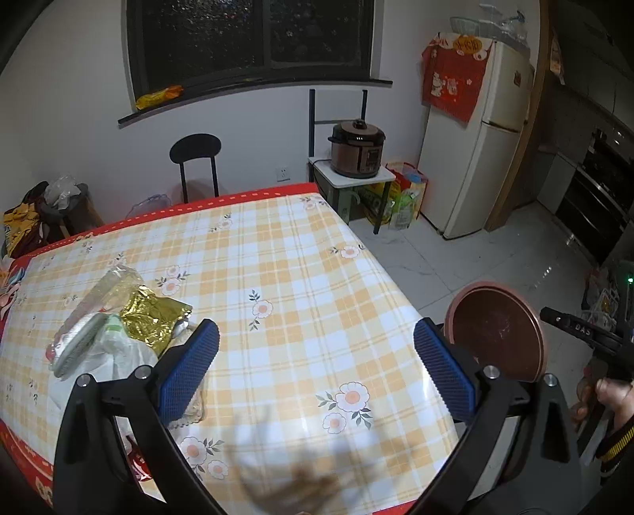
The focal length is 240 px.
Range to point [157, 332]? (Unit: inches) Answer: Around 10.1 in
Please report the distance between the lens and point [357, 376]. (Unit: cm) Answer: Around 26.9 cm
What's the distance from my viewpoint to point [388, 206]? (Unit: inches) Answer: Around 60.1 in
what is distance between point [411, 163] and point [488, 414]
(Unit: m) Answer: Around 1.996 m
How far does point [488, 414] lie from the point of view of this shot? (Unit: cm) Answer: Around 4.4 cm
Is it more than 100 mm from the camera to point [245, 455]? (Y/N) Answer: Y
